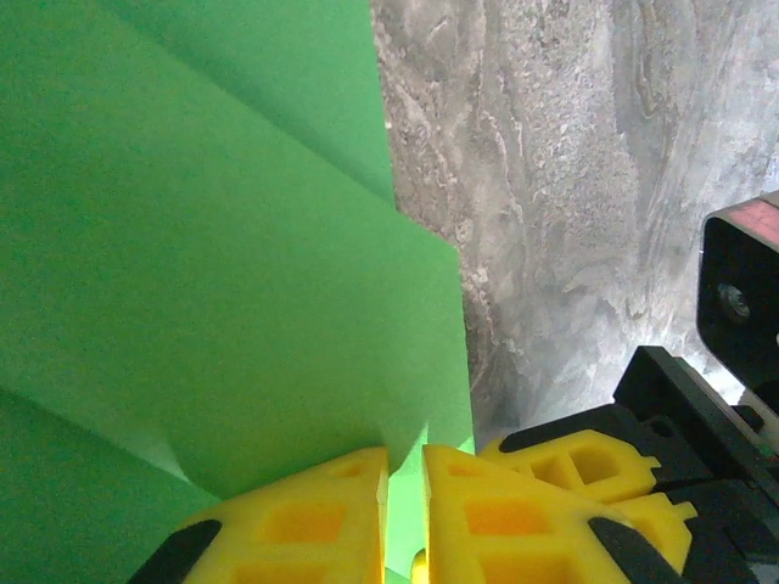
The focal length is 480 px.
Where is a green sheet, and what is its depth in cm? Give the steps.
Pixel: (217, 304)
Edges: (94, 430), (292, 138)
Size in the image = √((292 − 94)² + (430 − 138)²) = 353 px
Physical size ≈ 4.2 cm
Depth = focal length × physical size / size in the image = 480 × 4.2 / 353 = 5.7 cm
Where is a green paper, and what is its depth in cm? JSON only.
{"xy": [296, 60], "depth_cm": 6.5}
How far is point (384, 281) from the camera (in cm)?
7.8
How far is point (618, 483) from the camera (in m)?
0.117
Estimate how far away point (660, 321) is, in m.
0.293
